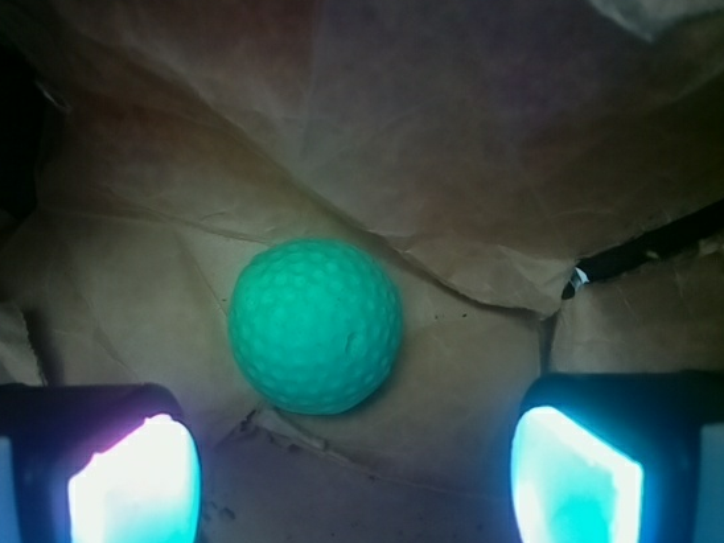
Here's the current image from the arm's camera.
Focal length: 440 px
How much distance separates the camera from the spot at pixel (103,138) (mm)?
103 millimetres
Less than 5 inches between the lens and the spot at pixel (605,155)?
yep
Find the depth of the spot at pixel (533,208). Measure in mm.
92 millimetres
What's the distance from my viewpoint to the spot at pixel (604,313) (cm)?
10.9 centimetres
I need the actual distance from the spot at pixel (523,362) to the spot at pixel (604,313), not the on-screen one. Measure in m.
0.024 metres
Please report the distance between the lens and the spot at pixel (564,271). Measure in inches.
4.3 inches
